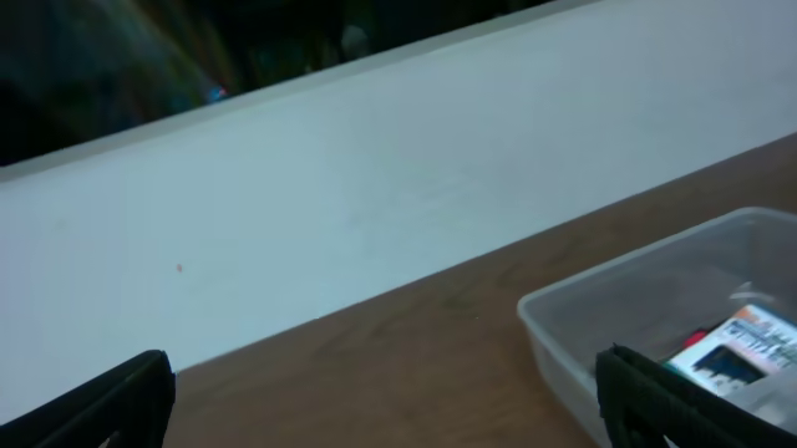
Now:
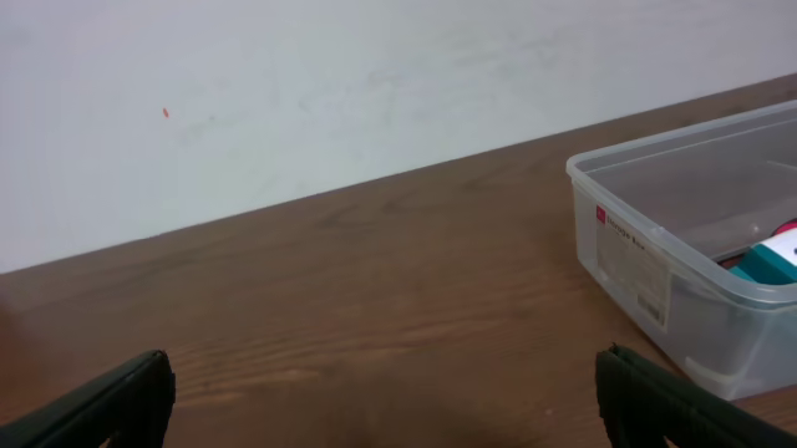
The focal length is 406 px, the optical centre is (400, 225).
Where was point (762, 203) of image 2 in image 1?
[681, 304]
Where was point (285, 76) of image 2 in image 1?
[279, 228]
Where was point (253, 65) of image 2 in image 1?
[251, 223]
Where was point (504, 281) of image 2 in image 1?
[483, 401]
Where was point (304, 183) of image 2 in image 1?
[301, 312]
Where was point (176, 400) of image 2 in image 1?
on the gripper
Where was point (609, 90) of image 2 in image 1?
[553, 200]
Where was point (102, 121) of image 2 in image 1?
[121, 284]
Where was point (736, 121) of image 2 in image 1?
[642, 250]
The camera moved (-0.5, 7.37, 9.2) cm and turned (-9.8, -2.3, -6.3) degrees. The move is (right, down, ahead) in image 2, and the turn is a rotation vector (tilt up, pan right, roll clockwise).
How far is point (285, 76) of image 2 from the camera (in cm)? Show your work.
Match in image 1: (279, 228)
Lens distortion: small
Without the rotation = (279, 228) rotated by (9.8, 2.3, 6.3) degrees = (299, 146)
Shift in y = 146 − 76 = 70 px
Pixels from centre = 146 − 225 = -79 px
Depth = (focal length × move down − pixels from centre × move ahead) / shift = (406 × 7.37 − (-79) × 9.2) / 70 = (2992.22 − (-726.8)) / 70 = 3719.02 / 70 = 53.1 cm
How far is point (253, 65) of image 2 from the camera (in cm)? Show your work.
Match in image 1: (251, 223)
Lens distortion: small
Without the rotation = (251, 223) rotated by (9.8, 2.3, 6.3) degrees = (272, 138)
Shift in y = 138 − 65 = 73 px
Pixels from centre = 138 − 225 = -87 px
Depth = (focal length × move down − pixels from centre × move ahead) / shift = (406 × 7.37 − (-87) × 9.2) / 73 = (2992.22 − (-800.4)) / 73 = 3792.62 / 73 = 52.0 cm
